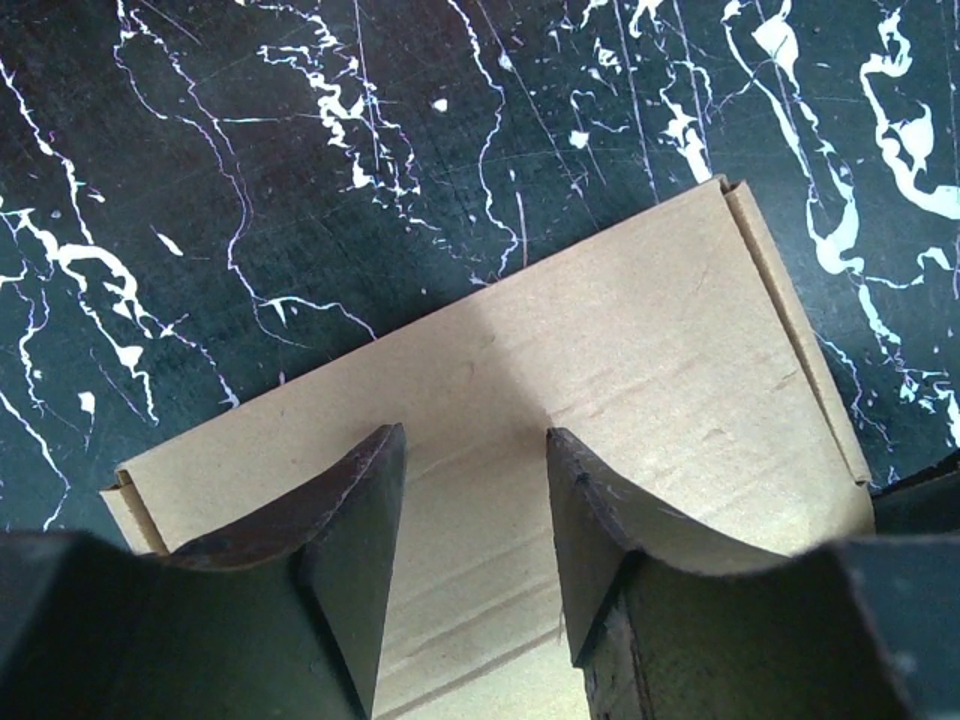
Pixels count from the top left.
In this image, the cardboard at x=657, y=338 sits on the gripper's right.
Ignoring sideways offset, the cardboard is ahead of the fingertips along the approach axis by 2.4 cm.
